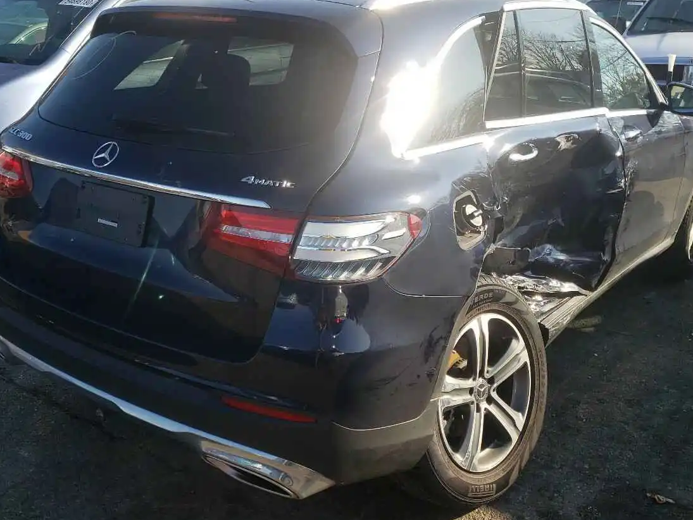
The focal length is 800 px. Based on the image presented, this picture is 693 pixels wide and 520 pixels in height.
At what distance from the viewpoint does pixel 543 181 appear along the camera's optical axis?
3.50 meters

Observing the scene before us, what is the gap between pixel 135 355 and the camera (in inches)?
97.4

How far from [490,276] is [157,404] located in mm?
1245

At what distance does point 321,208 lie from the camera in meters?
2.25

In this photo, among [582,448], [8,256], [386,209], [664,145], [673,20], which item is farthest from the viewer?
[673,20]

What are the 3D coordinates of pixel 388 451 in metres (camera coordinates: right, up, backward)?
(0.12, -0.57, -2.41)

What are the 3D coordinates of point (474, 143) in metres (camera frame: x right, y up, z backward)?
(0.46, 0.42, -2.84)

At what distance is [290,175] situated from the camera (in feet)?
7.60

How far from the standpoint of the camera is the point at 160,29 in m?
2.89

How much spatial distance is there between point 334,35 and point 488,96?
2.55 ft

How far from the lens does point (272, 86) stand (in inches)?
101

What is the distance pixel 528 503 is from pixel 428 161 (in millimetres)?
1367

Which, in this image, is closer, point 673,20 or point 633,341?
point 633,341

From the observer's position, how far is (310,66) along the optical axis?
252cm

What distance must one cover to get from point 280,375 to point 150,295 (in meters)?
0.50

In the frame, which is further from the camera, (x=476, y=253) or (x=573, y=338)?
(x=573, y=338)

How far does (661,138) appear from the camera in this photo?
14.5 feet

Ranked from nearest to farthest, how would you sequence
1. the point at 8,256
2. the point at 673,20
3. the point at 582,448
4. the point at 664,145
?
the point at 8,256
the point at 582,448
the point at 664,145
the point at 673,20

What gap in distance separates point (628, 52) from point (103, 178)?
10.3 feet

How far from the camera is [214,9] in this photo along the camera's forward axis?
2750 millimetres

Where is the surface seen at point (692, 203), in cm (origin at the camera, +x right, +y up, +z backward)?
(221, 36, -516)

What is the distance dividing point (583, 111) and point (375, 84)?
1641 mm

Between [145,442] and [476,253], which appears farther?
[145,442]
